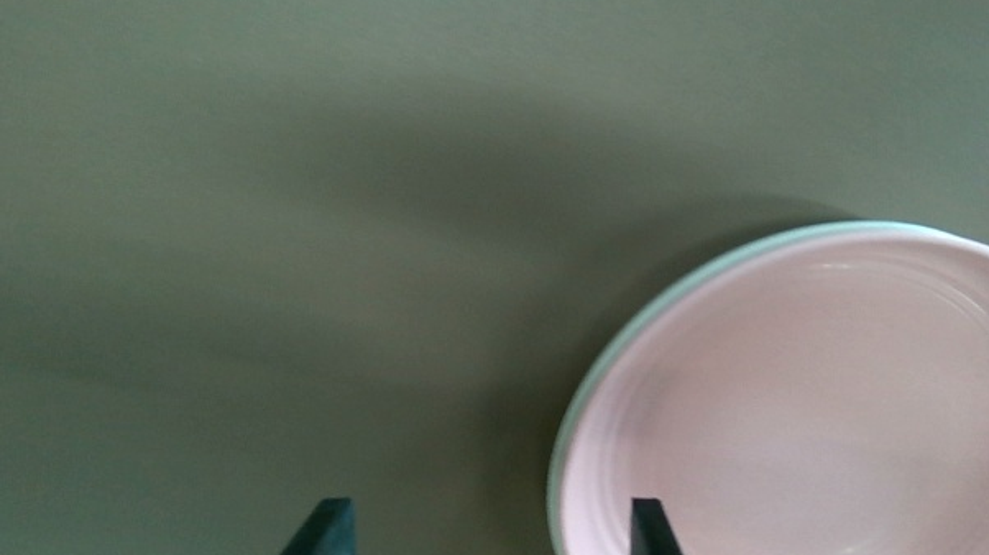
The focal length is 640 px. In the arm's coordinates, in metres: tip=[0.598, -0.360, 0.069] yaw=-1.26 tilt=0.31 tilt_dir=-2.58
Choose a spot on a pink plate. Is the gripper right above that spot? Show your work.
Pink plate: pixel (827, 401)
Spot straight below the gripper: (485, 380)
Error right in the picture ≈ 0.129 m
Error up in the picture ≈ -0.014 m
Picture right, in the arm's axes = (cos(yaw), sin(yaw)) = (cos(-1.26), sin(-1.26)) = (0.306, -0.952)
Picture up, in the arm's axes = (-sin(yaw), cos(yaw)) = (0.952, 0.306)
Move = error right × picture right + error up × picture up = 0.129 × (0.306, -0.952) + (-0.014) × (0.952, 0.306) = (0.026, -0.127) m
Target = tip + move = (0.598, -0.360) + (0.026, -0.127) = (0.624, -0.487) m
Distance to move = √(0.026² + (-0.127)²) = 0.130 m
Lined up (within 0.02 m)? 0.130 ≥ 0.02, so no
